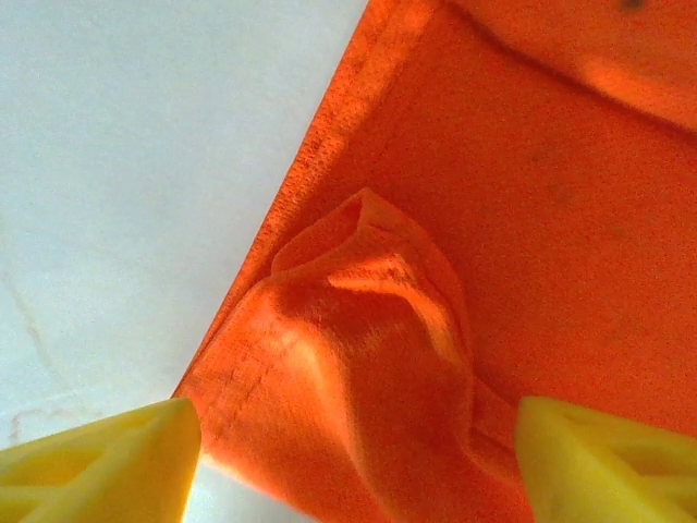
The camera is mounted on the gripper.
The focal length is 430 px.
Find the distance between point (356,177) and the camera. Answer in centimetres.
approximately 10.6cm
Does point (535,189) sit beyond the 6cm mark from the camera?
yes
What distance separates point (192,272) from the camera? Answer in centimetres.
approximately 11.8cm
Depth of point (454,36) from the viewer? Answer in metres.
approximately 0.096m
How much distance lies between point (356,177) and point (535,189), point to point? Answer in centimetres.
approximately 4.3cm
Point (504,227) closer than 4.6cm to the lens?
no
